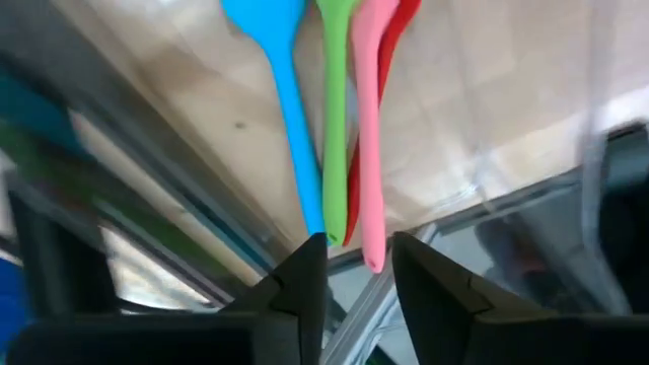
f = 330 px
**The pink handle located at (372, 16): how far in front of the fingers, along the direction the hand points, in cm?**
4.7 cm.

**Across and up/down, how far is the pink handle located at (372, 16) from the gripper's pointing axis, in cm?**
Right by 0.8 cm, up by 7.4 cm.

